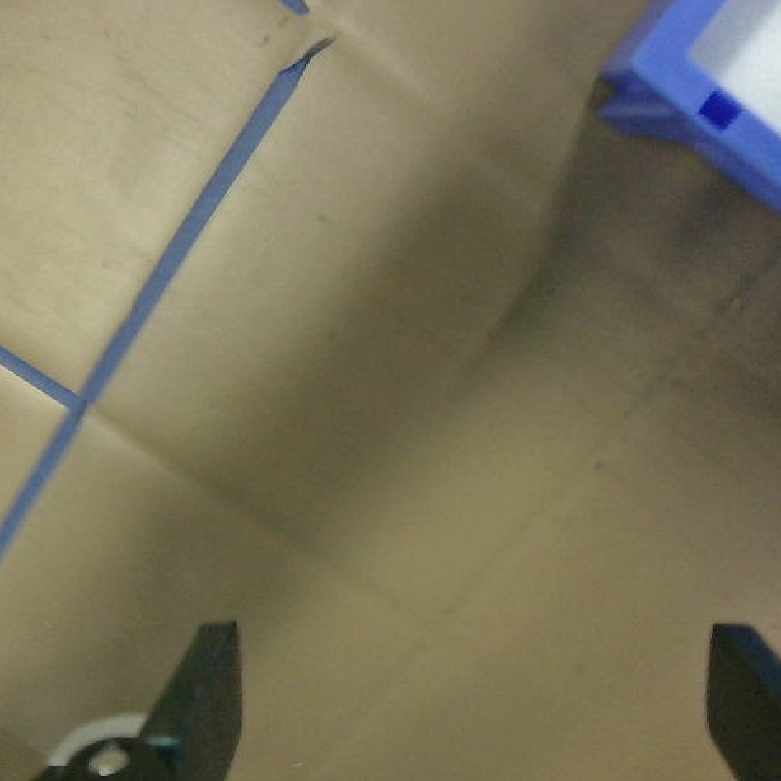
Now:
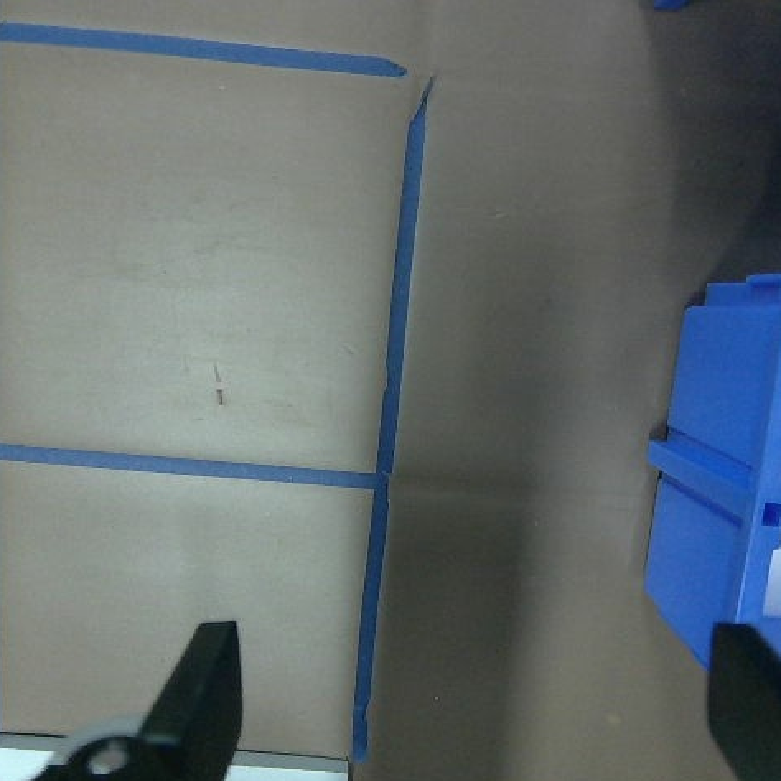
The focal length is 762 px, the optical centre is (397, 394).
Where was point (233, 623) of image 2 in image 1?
on the gripper
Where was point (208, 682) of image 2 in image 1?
on the gripper
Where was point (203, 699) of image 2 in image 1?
on the gripper
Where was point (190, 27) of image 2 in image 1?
out of view
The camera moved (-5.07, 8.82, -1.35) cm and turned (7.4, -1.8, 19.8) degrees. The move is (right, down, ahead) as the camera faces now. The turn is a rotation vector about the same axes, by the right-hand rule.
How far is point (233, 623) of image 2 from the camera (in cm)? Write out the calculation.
Match in image 1: it moves with the camera, so can't triangulate
Depth ≈ 13.9 cm
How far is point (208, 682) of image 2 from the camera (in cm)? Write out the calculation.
Match in image 1: it moves with the camera, so can't triangulate
Depth ≈ 12.2 cm
